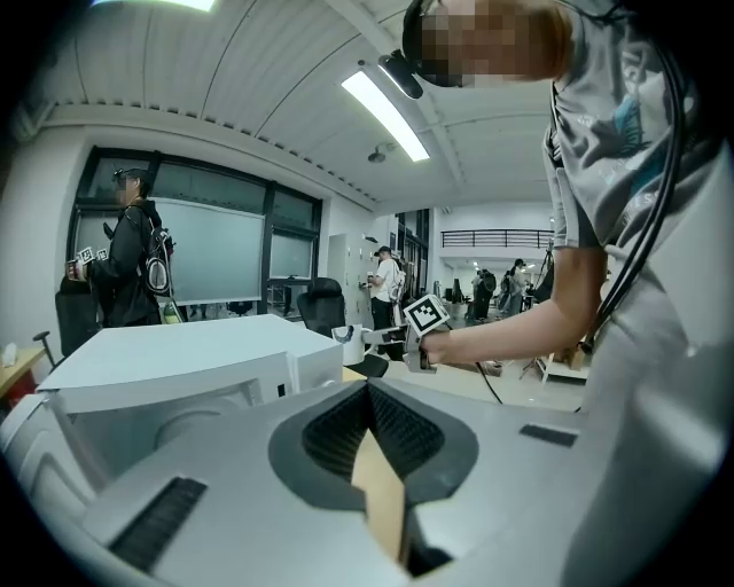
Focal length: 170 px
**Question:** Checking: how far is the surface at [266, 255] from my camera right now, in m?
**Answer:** approx. 2.40 m

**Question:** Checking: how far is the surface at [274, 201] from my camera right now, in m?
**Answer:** approx. 2.45 m

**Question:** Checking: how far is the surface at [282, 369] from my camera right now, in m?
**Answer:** approx. 0.25 m

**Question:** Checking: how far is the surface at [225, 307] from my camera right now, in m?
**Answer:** approx. 2.03 m

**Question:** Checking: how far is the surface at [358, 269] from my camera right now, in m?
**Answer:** approx. 2.96 m

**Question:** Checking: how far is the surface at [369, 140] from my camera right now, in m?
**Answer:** approx. 1.74 m

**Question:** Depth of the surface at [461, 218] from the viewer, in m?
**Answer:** approx. 4.82 m

